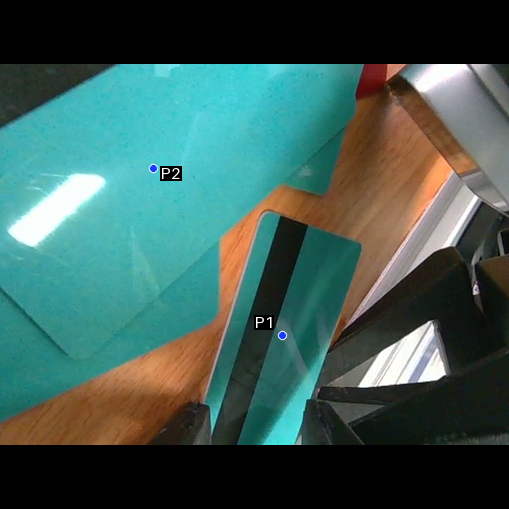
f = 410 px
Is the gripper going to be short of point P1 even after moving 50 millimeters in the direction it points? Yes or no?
no
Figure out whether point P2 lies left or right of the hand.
Left for point P2.
